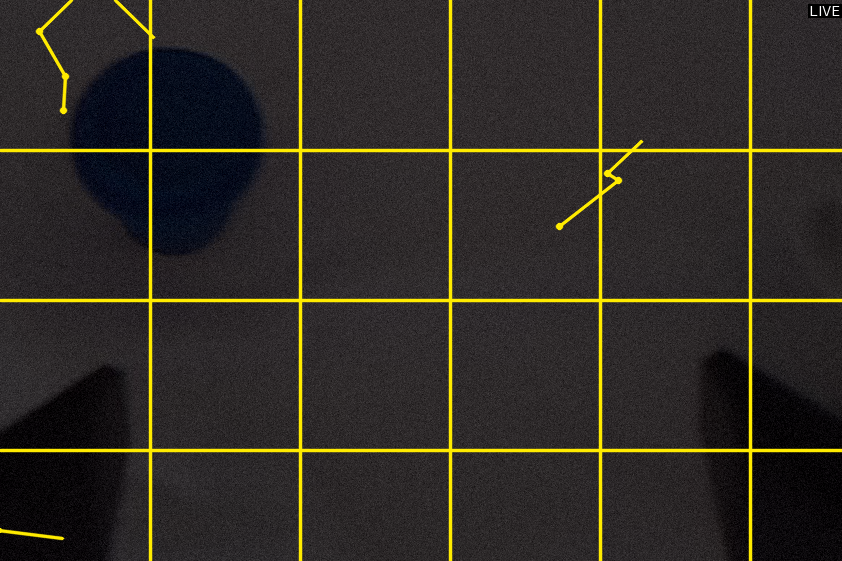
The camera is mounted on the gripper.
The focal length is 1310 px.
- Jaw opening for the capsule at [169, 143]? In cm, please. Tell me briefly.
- 4.0 centimeters or so.
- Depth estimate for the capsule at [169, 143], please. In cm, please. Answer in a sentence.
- I'd say 26.8 centimeters.
